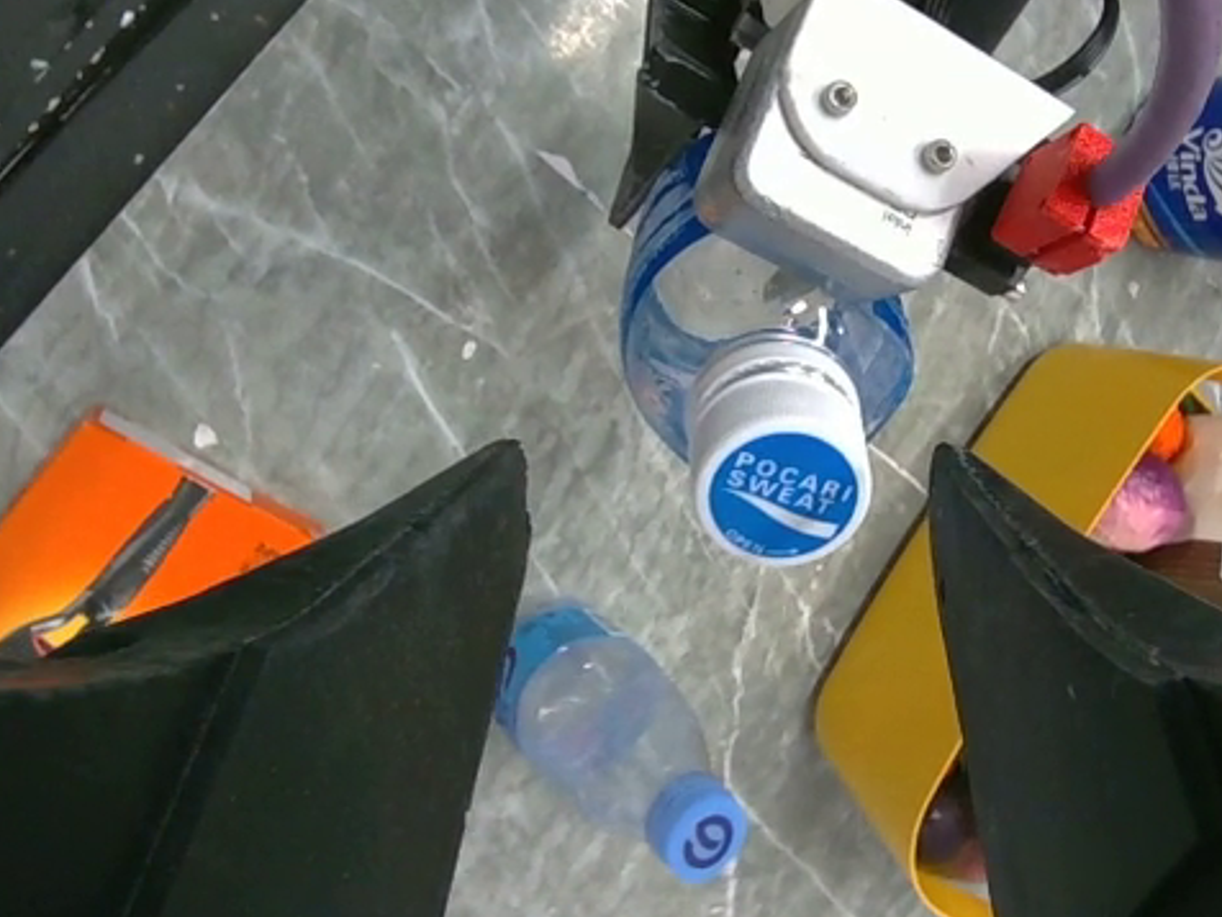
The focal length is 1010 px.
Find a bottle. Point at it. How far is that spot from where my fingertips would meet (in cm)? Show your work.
Where the fingertips would meet: pixel (724, 469), depth ≈ 14.9 cm
Bottle: pixel (591, 710), depth ≈ 39.5 cm
Forward = object depth - fingertip depth = 39.5 - 14.9 = 24.6 cm
Right of the fingertips ≈ -6.1 cm
Down from the fingertips ≈ 12.5 cm
Straight-line distance = sqrt(forward^2 + right^2 + down^2) = sqrt(24.6^2 + (-6.1)^2 + 12.5^2) = 28.3 cm
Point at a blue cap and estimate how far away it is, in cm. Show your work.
Location: (699, 823)
Opposite edges: (662, 861), (730, 793)
Apparent size = sqrt((730 - 662)^2 + (861 - 793)^2) = 96 px
Actual size ≈ 3.1 cm
Depth = focal length * actual size / apparent size = 1010 * 3.1 / 96 = 32.6 cm
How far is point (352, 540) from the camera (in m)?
0.104
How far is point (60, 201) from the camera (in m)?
0.357
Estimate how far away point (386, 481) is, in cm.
42.9
